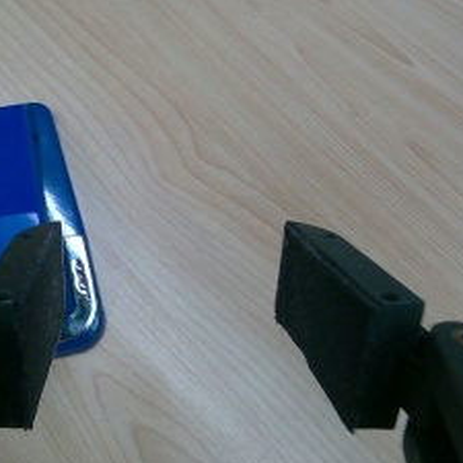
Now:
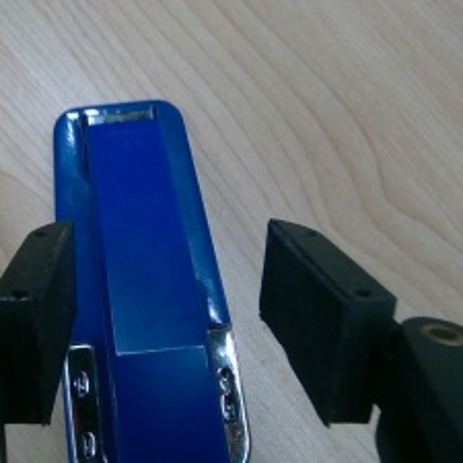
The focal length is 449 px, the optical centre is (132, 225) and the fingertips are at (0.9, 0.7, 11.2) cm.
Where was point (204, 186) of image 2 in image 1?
[70, 157]
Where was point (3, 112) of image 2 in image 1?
out of view
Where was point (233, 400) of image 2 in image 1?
[84, 279]
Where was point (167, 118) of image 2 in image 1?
[39, 113]
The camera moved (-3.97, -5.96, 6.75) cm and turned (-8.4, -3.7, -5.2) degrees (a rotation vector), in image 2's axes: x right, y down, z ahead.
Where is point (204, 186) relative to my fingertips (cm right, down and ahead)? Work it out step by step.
In image 1: (70, 157)
Lens distortion: small
Corrected for the turn = (70, 157) rotated by (8.4, 3.7, 5.2) degrees = (107, 84)
Parallax in y = 84 - 186 = -102 px
Pixels from centre = 84 - 225 = -141 px
Depth = (focal length × move down - pixels from centre × move ahead) / parallax = (449 × (-5.96) - (-141) × 6.75) / (-102) = (-2676.04 - (-951.75)) / (-102) = -1724.29 / (-102) = 16.9 cm
Right of the camera = (x - centre x) × depth / focal length = (204 - 132) × 16.9 / 449 = 2.7 cm
Down from the camera = (y - centre y) × depth / focal length = (186 - 225) × 16.9 / 449 = -1.5 cm
From the fingertips = (right, down, depth) - fingertips = (2.7, -1.5, 16.9) - (0.9, 0.7, 11.2) = (1.8, -2.2, 5.7) cm
Between the fingers? no
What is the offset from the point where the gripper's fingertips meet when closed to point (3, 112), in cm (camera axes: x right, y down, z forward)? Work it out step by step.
In image 1: out of view, so can't triangulate
Estimated depth ≈ 17.6 cm
Right of the camera = (x - centre x) × depth / focal length = (3 - 132) × 17.6 / 449 = -5.1 cm
Down from the camera = (y - centre y) × depth / focal length = (112 - 225) × 17.6 / 449 = -4.4 cm
From the fingertips = (right, down, depth) - fingertips = (-5.1, -4.4, 17.6) - (0.9, 0.7, 11.2) = (-6.0, -5.1, 6.4) cm
Between the fingers? no
